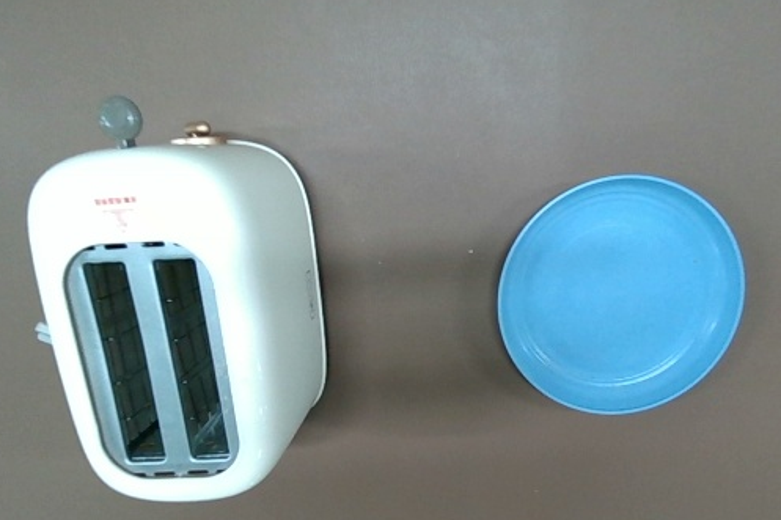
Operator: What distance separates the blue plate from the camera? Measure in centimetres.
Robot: 50.9
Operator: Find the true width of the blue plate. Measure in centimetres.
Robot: 19.7
